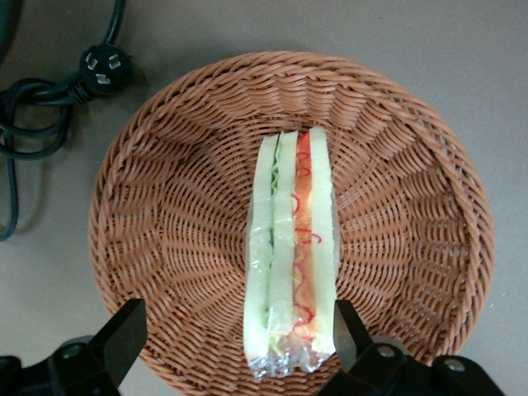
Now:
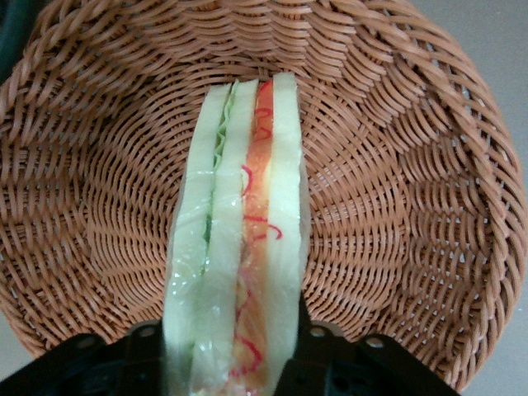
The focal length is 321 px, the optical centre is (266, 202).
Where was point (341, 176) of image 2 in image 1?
[359, 197]
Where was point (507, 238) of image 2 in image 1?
[479, 237]
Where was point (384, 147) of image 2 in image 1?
[389, 174]
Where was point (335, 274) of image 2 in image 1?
[357, 270]
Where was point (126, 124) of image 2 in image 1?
[196, 164]
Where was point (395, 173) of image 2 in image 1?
[398, 192]
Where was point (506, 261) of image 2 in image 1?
[480, 253]
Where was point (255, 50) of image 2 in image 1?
[292, 110]
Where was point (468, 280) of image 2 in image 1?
[456, 269]
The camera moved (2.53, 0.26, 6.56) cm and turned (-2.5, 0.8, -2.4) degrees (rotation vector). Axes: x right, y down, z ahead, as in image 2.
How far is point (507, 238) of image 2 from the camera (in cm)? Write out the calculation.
Match in image 1: (479, 237)
Lens distortion: small
Corrected for the turn = (479, 237) rotated by (2.5, -0.8, 2.4) degrees = (470, 231)
Shift in x = 470 - 507 = -37 px
Pixels from centre = 470 - 266 = 204 px
Depth = (focal length × move right - pixels from centre × move ahead) / shift = (321 × 2.53 - 204 × 6.56) / (-37) = (812.13 - 1338.24) / (-37) = -526.11 / (-37) = 14.2 cm
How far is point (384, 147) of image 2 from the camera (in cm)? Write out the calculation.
Match in image 1: (389, 174)
Lens distortion: small
Corrected for the turn = (389, 174) rotated by (2.5, -0.8, 2.4) degrees = (386, 165)
Shift in y = 165 - 147 = 18 px
Pixels from centre = 165 - 202 = -37 px
Depth = (focal length × move down - pixels from centre × move ahead) / shift = (321 × 0.26 - (-37) × 6.56) / 18 = (83.46 - (-242.72)) / 18 = 326.18 / 18 = 18.1 cm
